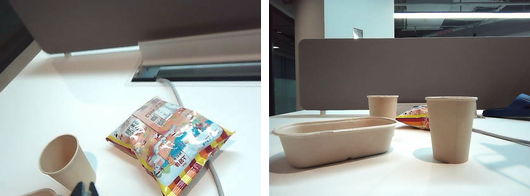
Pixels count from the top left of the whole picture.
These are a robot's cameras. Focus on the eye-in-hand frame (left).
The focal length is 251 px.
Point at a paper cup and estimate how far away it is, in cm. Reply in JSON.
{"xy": [61, 159], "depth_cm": 45.4}
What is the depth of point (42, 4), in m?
0.748
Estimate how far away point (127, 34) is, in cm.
69.7
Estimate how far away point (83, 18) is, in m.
0.720
